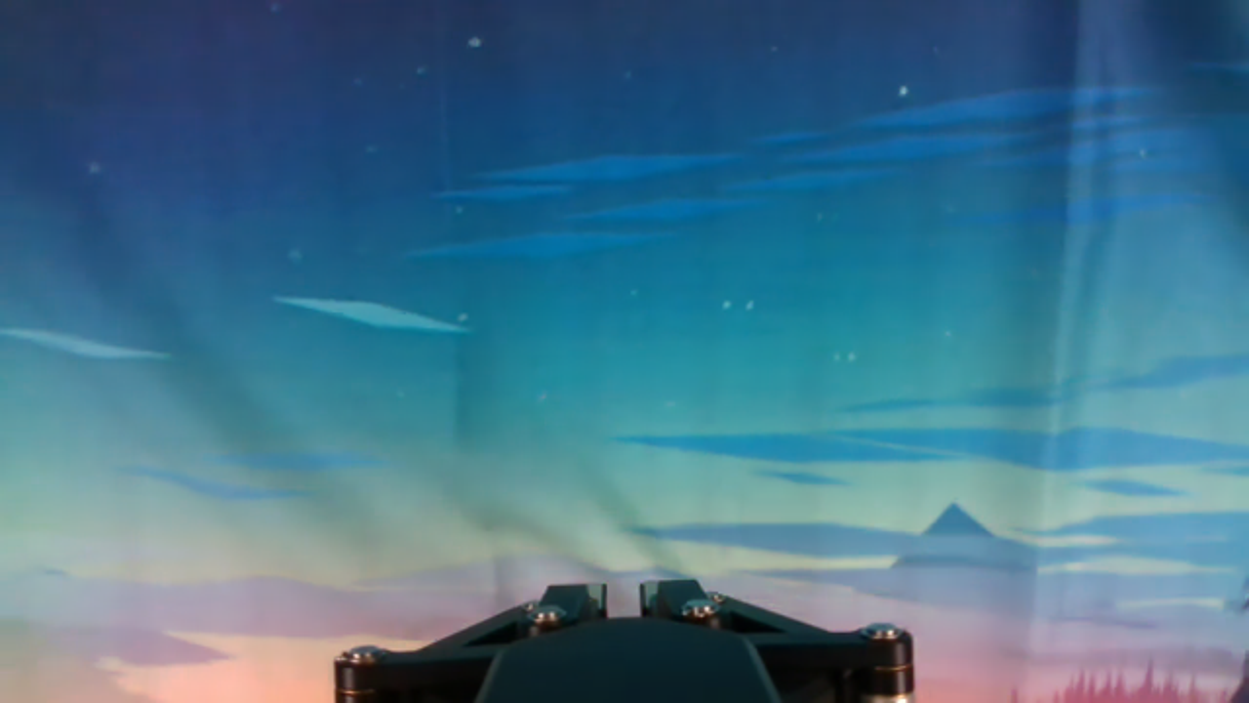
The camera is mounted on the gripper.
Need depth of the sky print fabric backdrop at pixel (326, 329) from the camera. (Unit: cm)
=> 30.0 centimeters
